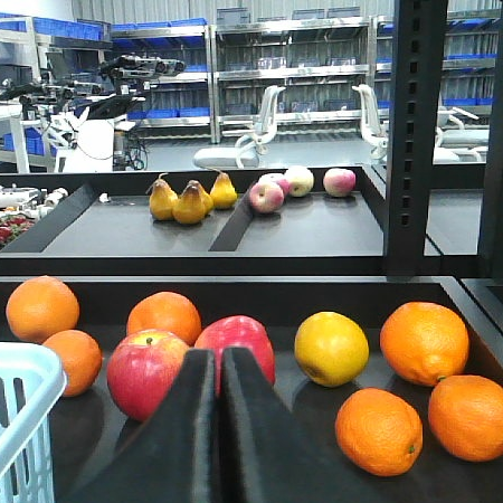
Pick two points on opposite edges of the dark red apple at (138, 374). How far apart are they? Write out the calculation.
True size ≈ 8.9 cm
Opposite edges: (119, 407), (164, 331)
Size in the image = √((164 - 119)² + (407 - 331)²) = 88 px
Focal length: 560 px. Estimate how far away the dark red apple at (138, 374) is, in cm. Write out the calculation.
Depth = focal length × true size / size in the image = 560 × 8.9 / 88 = 56.6 cm
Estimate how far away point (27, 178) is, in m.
1.555
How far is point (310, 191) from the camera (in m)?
1.465
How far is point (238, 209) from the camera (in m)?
1.214
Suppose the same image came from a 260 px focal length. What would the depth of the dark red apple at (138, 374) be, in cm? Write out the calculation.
Depth = focal length × true size / size in the image = 260 × 8.9 / 88 = 26.3 cm
